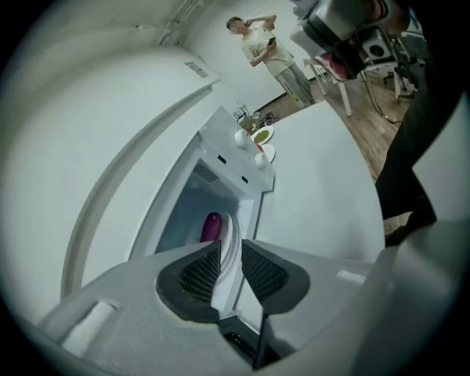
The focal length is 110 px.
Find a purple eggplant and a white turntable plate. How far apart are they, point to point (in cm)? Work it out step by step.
Purple eggplant: pixel (211, 227), depth ≈ 27.8 cm
White turntable plate: pixel (231, 239), depth ≈ 26.4 cm
Gap across the image ≈ 5.8 cm
Depth gap = 27.8 - 26.4 = 1.4 cm
Total distance = √(gap across the image² + depth gap²) = √(5.8² + 1.4²) = 6.0 cm
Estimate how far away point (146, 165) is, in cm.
100.5
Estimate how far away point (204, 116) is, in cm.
179.0
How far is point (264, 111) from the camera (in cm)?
277.8
